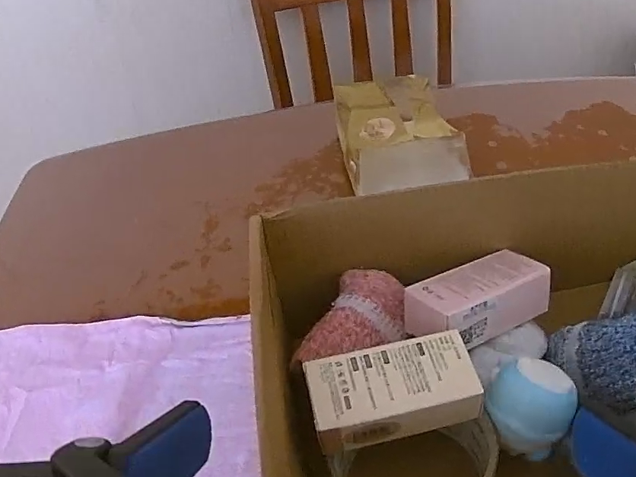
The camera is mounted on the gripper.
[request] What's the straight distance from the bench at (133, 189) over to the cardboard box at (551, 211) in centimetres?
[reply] 39.9 centimeters
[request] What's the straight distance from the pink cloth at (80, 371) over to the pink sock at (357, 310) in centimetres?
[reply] 21.0 centimeters
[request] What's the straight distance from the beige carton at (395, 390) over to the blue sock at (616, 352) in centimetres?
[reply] 11.7 centimeters
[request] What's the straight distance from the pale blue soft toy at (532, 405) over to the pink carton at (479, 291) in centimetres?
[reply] 7.3 centimeters
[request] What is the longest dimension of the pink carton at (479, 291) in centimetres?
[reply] 9.0 centimeters
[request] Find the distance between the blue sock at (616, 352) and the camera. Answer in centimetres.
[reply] 27.6 centimeters
